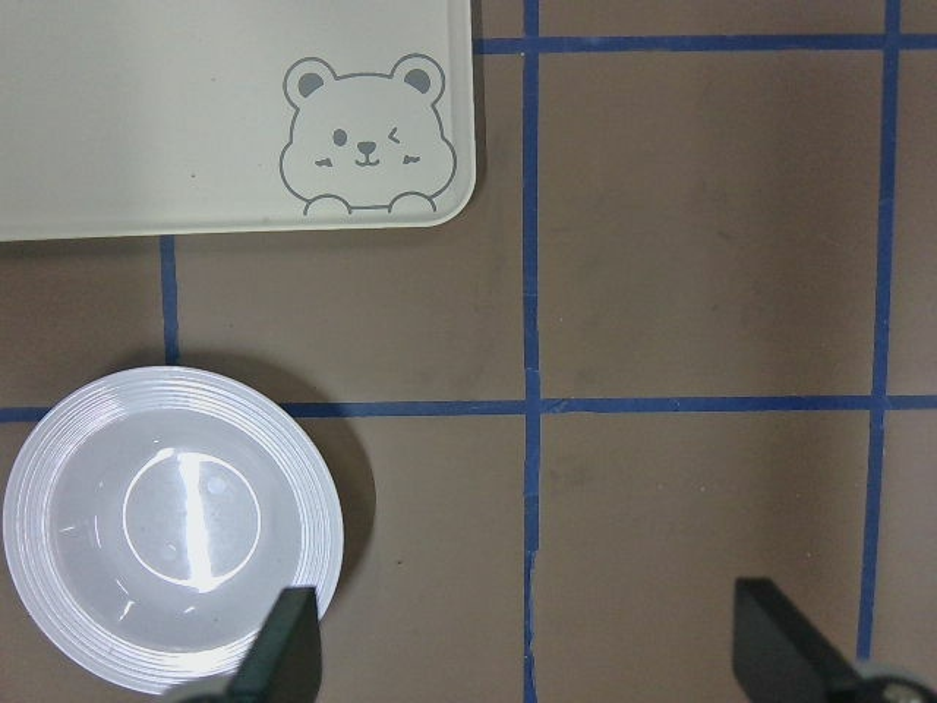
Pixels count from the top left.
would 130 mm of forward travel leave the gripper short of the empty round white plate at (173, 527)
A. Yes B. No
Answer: A. Yes
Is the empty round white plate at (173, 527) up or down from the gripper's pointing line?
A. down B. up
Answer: A. down
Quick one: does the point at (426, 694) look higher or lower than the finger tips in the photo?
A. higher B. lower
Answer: B. lower
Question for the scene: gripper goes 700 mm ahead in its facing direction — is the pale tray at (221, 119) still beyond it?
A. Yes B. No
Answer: B. No
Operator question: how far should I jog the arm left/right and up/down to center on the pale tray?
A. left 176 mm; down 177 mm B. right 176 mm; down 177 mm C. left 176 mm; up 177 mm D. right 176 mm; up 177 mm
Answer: C. left 176 mm; up 177 mm
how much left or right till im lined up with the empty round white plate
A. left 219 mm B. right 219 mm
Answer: A. left 219 mm
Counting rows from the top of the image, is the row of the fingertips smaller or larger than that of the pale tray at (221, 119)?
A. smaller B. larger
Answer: B. larger
